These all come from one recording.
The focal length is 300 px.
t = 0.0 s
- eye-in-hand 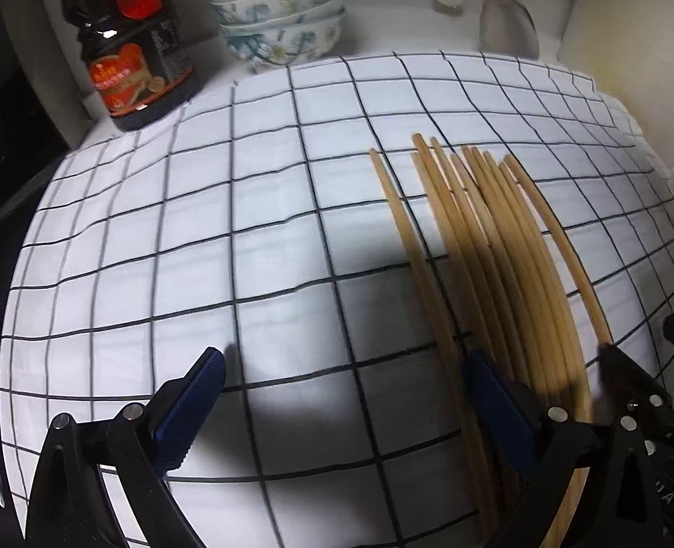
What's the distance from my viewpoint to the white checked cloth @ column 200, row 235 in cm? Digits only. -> 14.7
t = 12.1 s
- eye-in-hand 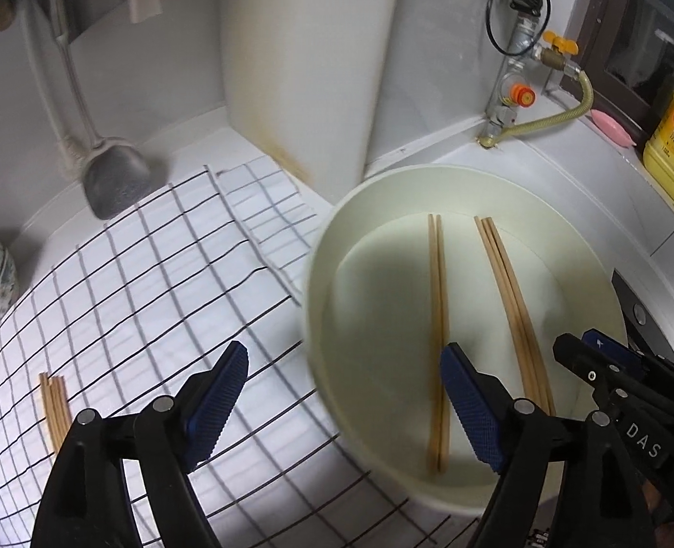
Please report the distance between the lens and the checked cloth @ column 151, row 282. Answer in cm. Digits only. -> 25.7
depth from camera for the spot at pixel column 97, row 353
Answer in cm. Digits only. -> 21.2
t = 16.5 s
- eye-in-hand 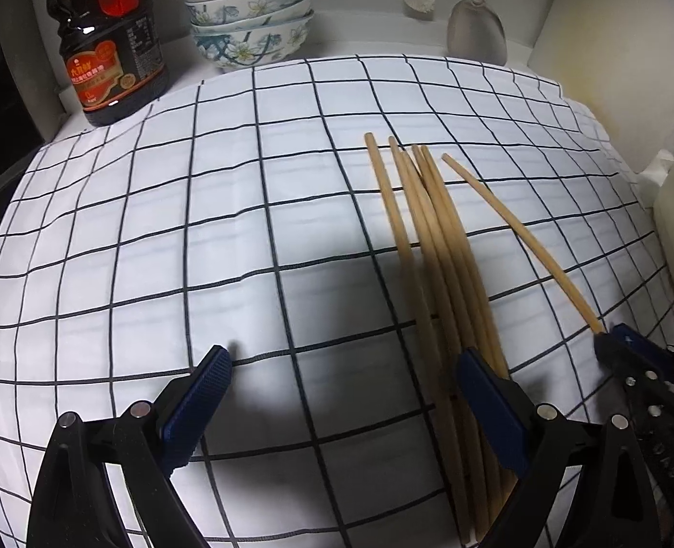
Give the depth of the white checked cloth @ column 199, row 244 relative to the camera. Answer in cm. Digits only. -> 14.1
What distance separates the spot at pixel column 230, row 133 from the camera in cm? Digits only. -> 17.8
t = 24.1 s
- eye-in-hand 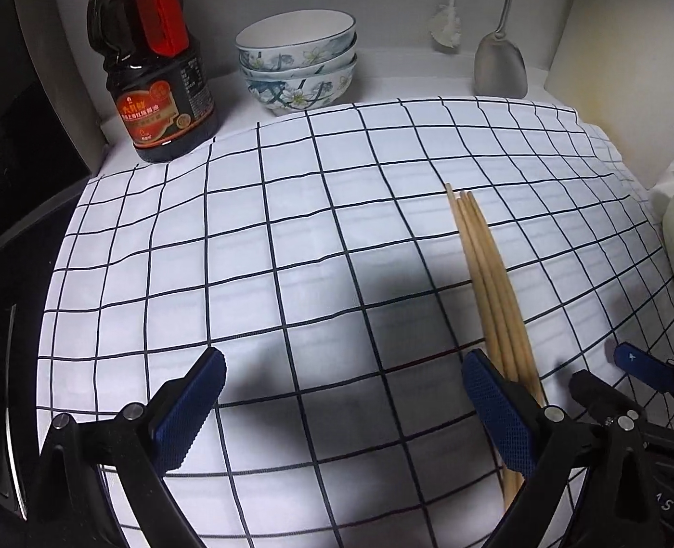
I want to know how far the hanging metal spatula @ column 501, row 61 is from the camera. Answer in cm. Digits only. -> 24.8
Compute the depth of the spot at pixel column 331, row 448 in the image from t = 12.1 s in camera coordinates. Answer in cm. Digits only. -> 19.5
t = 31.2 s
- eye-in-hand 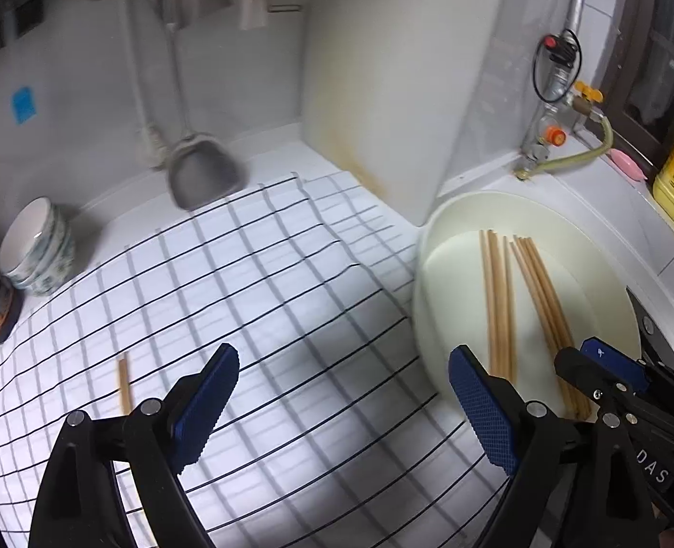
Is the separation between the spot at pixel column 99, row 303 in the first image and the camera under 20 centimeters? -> yes
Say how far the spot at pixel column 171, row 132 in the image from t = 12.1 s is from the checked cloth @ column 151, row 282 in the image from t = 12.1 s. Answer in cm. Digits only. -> 24.6
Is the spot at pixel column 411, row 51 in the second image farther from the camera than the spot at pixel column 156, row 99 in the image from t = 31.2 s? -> no
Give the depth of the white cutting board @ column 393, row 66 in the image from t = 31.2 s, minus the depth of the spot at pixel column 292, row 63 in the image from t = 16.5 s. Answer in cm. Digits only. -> 5.6
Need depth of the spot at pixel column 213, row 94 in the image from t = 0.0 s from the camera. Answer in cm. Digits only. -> 19.7
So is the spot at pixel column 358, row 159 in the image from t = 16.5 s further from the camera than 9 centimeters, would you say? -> yes
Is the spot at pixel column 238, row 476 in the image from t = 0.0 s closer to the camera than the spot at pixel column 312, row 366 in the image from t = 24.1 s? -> yes
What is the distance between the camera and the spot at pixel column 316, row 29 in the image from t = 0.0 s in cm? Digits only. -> 17.6
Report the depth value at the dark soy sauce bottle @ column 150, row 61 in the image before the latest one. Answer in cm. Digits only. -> 16.4
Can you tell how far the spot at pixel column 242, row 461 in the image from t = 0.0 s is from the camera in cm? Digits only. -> 9.6
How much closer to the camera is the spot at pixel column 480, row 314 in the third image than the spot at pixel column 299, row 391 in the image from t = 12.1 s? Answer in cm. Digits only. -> 8.5
